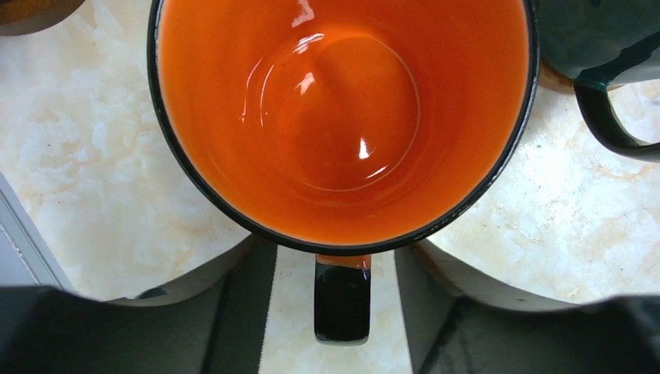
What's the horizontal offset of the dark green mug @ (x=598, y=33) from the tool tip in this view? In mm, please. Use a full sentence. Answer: Relative to the jaws, the side-to-side position of the dark green mug @ (x=598, y=33) is 93 mm right.
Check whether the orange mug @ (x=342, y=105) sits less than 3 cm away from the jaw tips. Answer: nope
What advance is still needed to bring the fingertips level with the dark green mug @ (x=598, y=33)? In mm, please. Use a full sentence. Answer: Along where the gripper points, the separation between its tips and the dark green mug @ (x=598, y=33) is 36 mm.
